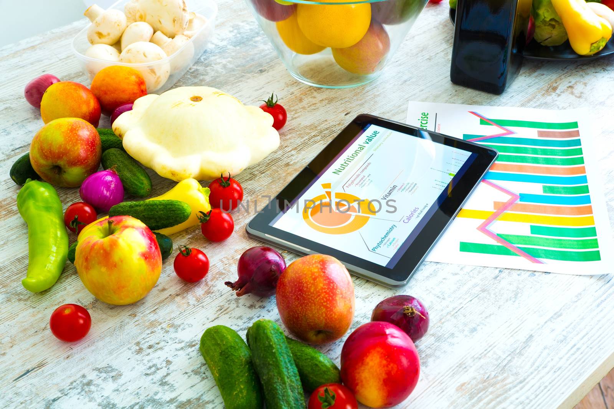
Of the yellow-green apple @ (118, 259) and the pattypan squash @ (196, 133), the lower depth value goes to the yellow-green apple.
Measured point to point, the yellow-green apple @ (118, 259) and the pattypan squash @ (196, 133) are 19 centimetres apart.
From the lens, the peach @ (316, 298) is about 67 centimetres away.
